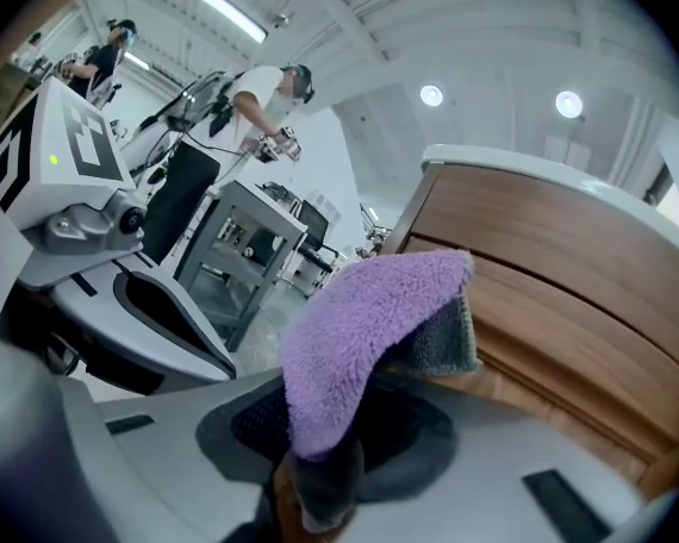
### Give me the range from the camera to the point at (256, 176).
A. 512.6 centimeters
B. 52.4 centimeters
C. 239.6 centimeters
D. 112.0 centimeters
C

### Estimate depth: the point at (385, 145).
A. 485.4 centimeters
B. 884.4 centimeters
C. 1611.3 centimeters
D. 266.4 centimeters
A

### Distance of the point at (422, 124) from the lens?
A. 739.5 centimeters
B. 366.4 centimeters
B

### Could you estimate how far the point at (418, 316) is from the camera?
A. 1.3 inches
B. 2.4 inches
B

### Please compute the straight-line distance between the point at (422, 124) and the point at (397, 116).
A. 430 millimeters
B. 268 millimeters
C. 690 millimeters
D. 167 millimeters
C

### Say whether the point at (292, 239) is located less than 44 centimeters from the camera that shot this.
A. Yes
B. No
B

